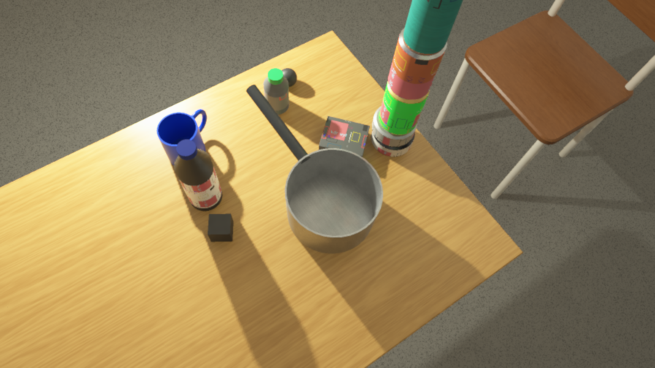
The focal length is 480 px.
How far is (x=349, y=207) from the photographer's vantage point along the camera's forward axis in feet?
3.022

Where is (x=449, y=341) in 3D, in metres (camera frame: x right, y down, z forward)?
(0.425, 0.547, 1.681)

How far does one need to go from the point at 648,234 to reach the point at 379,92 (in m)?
1.487

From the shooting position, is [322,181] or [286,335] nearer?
[286,335]

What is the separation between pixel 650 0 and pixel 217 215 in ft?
4.673

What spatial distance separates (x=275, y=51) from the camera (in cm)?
220.1

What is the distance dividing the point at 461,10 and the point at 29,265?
7.136 ft

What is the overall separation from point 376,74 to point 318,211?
4.568 ft

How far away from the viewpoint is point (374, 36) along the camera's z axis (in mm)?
2274

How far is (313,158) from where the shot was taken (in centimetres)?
88.0

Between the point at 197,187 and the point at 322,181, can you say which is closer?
the point at 197,187

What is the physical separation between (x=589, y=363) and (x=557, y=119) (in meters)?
0.854

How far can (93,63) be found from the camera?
6.936 feet

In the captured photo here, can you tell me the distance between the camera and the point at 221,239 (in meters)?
0.873

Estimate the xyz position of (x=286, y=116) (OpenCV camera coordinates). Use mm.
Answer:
(-86, -141, 1008)

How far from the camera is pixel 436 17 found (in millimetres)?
655

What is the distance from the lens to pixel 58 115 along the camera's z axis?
199.2 cm

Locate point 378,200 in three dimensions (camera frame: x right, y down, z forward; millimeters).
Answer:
(91, 29, 865)

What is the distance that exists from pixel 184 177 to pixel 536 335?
4.737ft

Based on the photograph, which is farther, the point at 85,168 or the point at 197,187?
the point at 85,168

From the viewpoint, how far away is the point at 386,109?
87.5 centimetres
